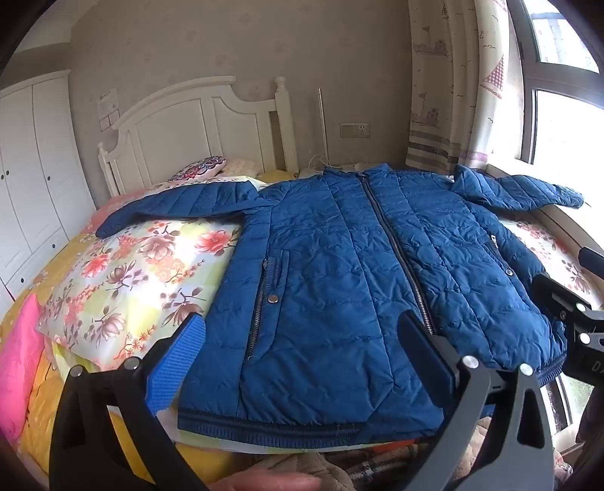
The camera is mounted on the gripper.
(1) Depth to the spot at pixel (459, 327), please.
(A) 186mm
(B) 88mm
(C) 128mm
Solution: A
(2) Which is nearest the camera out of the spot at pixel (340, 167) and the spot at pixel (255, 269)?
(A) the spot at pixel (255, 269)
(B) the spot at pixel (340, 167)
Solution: A
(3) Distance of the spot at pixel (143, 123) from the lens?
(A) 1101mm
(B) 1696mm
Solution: A
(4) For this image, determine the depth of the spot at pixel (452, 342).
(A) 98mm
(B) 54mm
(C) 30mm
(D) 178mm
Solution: D
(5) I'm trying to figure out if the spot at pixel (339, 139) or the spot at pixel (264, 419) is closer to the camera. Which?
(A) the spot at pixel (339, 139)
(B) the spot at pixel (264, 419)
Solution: B
